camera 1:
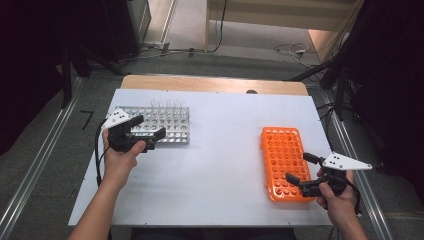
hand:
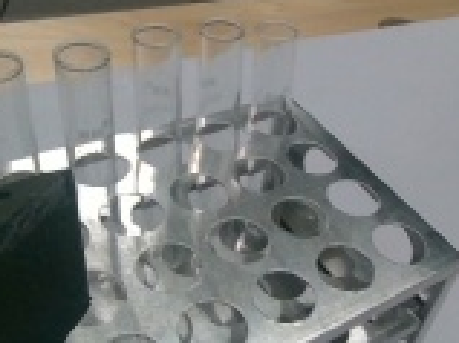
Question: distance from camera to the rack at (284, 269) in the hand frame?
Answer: 0.184 metres

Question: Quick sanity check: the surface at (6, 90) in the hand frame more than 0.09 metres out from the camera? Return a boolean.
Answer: true

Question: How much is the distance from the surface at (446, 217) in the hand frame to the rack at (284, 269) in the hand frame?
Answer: 0.171 metres

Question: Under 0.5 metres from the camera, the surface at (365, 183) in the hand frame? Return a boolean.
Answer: true

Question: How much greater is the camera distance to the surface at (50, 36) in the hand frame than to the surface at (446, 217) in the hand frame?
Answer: 0.123 metres

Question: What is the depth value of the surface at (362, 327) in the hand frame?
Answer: 0.207 metres

